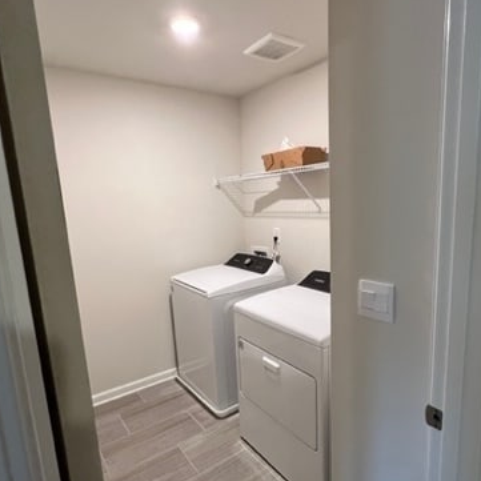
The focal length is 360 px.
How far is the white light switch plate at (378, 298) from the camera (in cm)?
111.3
